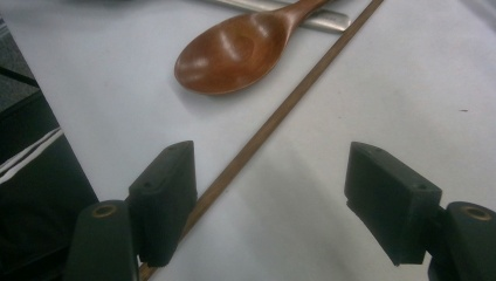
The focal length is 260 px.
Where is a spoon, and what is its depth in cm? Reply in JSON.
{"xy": [228, 57], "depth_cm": 13.1}
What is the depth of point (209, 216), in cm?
13.3
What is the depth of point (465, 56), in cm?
14.4
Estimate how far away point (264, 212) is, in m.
0.132
